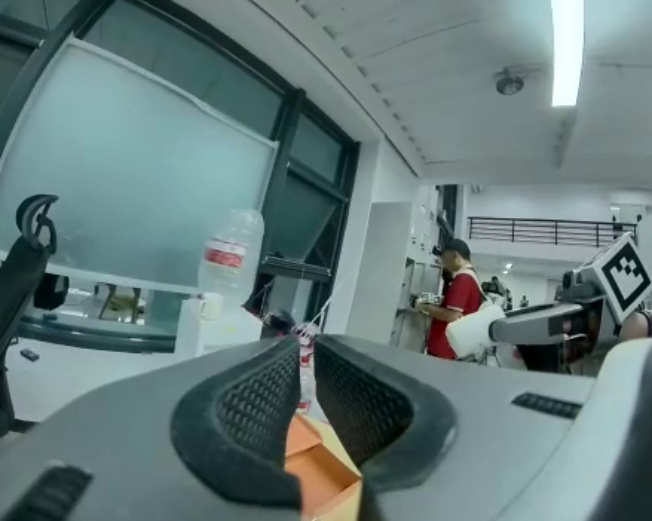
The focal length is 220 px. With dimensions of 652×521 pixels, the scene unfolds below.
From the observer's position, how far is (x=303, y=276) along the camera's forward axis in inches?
77.98

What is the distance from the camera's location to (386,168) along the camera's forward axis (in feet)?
7.703

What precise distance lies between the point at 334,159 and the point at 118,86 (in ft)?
6.675

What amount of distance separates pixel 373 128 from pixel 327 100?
1.942 ft

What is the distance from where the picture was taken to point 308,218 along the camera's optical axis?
2.130 m

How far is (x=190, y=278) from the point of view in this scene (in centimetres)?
131.4

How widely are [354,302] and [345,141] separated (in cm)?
170.9

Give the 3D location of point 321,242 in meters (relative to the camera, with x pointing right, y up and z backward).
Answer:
(-0.045, 0.187, -2.368)

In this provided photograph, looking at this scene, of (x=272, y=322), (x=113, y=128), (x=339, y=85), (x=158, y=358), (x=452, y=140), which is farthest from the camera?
(x=452, y=140)

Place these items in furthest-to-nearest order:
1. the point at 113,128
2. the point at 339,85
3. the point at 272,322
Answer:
the point at 272,322 > the point at 339,85 > the point at 113,128

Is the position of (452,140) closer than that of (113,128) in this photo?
No

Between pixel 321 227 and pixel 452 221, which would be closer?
pixel 321 227

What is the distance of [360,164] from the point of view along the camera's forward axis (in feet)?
7.562

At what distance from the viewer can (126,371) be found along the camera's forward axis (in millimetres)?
855

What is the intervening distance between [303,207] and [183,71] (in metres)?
1.458

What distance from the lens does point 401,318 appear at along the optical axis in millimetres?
2149

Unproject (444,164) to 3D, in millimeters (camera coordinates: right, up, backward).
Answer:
(1766, 1356, -2935)

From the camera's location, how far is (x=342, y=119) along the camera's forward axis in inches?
77.30

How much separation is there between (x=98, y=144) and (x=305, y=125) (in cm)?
167.9

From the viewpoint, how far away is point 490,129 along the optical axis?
195.6cm

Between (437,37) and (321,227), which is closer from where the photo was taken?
(437,37)

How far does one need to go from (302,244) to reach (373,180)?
3.201 ft

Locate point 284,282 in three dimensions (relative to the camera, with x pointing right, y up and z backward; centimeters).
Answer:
(-45.2, -25.0, -244.3)
